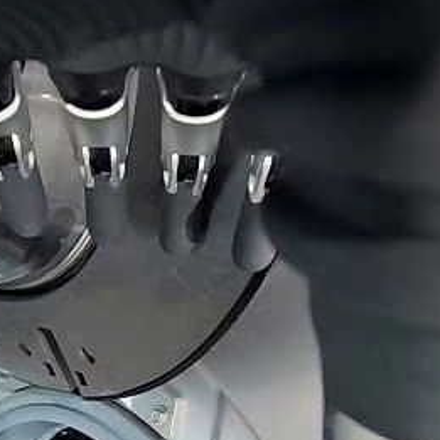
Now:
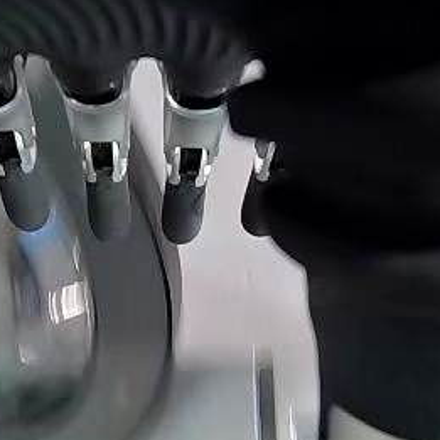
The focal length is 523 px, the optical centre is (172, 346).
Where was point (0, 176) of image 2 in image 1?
on the gripper
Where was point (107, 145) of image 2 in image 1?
on the gripper
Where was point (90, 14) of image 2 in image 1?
on the gripper
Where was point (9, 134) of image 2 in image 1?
on the gripper
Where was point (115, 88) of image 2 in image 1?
on the gripper
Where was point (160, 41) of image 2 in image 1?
on the gripper
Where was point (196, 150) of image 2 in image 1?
on the gripper
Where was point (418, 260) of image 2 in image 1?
on the gripper
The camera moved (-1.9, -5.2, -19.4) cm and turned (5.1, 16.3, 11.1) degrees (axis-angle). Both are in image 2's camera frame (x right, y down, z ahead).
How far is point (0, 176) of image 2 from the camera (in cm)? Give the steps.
Same point in image 1: it moves with the camera, so can't triangulate
Depth by eye: about 15.8 cm
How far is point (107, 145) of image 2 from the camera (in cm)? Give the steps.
Same point in image 1: it moves with the camera, so can't triangulate
Depth by eye: about 15.8 cm
